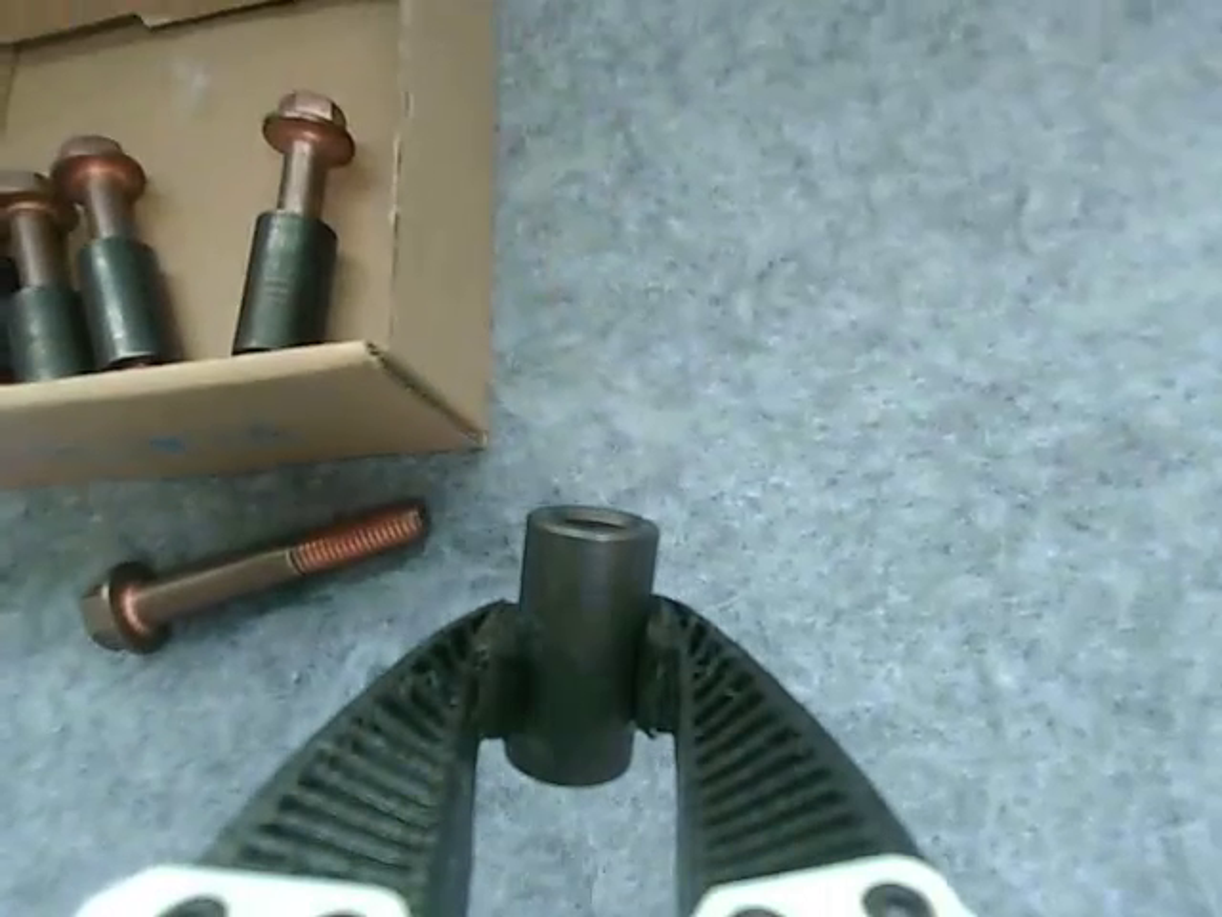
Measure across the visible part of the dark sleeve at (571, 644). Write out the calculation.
Physical size ≈ 1.6 cm
Opposite edges: (522, 638), (641, 654)
Apparent size = √((641 - 522)² + (654 - 638)²) = 120 px
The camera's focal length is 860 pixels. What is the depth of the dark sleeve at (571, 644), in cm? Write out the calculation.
Depth = focal length × physical size / apparent size = 860 × 1.6 / 120 = 11.5 cm
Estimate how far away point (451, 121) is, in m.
0.180
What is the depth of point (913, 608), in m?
0.164
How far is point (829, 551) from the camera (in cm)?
17.0
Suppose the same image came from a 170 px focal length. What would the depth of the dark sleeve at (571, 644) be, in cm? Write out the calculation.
Depth = focal length × physical size / apparent size = 170 × 1.6 / 120 = 2.3 cm
